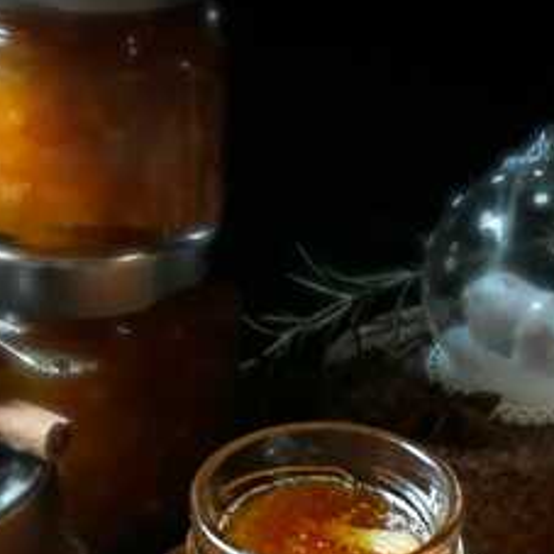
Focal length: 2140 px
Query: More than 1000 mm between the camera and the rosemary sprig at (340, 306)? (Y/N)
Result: N
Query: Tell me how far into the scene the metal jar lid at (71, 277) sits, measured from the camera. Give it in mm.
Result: 479 mm
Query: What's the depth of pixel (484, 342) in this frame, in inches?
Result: 20.4 in
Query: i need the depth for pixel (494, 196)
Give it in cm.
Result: 51.5 cm
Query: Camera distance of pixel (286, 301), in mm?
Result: 600 mm
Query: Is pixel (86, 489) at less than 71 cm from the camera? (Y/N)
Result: Y
